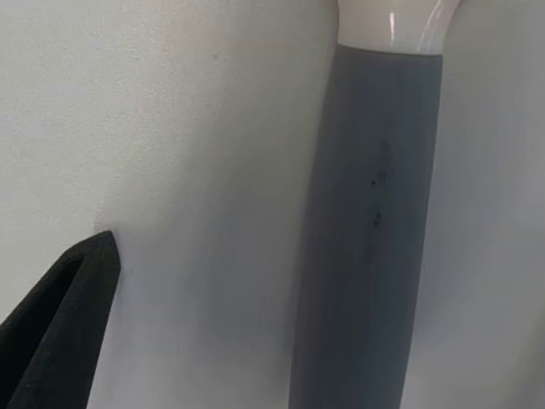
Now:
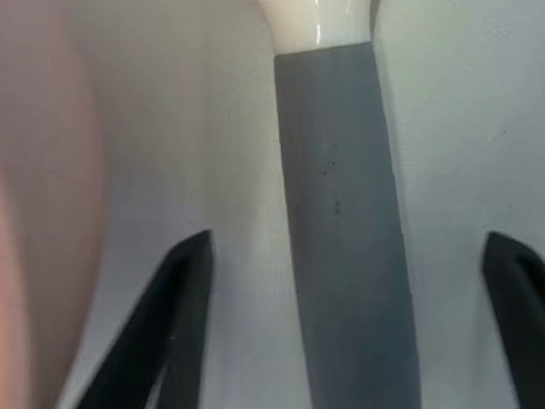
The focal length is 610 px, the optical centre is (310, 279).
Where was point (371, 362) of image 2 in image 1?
moved
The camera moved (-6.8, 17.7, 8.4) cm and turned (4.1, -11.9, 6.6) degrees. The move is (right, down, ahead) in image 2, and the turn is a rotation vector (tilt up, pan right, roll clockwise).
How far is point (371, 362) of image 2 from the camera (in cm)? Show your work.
Match in image 1: it moved, so can't triangulate
Depth by eye ≈ 12.8 cm
